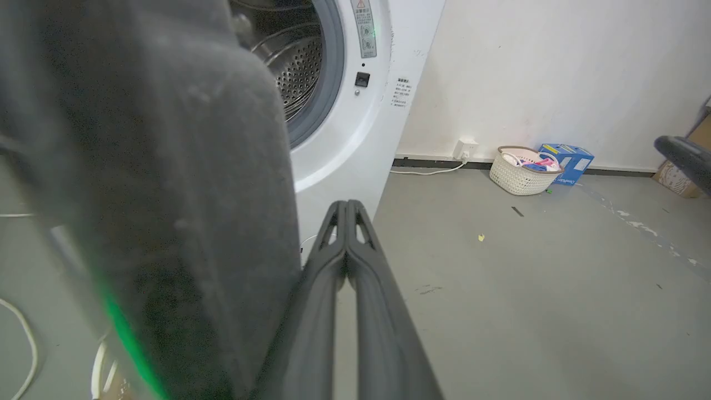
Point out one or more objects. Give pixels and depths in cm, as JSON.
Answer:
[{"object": "blue box", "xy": [566, 158], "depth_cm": 131.4}]

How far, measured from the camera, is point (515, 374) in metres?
0.584

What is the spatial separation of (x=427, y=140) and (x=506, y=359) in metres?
0.866

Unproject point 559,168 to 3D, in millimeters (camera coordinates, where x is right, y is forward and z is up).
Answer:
(959, 1236, 116)

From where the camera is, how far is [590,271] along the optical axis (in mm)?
898

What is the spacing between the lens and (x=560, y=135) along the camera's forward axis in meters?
1.382

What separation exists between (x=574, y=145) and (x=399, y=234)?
1278 millimetres

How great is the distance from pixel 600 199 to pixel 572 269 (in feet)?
2.424

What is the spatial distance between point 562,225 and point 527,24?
2.665 ft

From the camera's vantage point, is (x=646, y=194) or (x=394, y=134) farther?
(x=646, y=194)

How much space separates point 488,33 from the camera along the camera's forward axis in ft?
3.223

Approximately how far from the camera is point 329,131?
485 millimetres

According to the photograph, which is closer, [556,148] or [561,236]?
[561,236]

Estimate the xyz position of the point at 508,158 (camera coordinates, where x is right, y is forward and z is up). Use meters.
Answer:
(0.717, 1.244, 0.161)

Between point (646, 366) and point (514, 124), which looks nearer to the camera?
point (646, 366)

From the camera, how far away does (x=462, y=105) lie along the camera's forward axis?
1.149m

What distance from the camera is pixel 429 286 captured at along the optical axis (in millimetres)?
742

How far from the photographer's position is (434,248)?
871mm
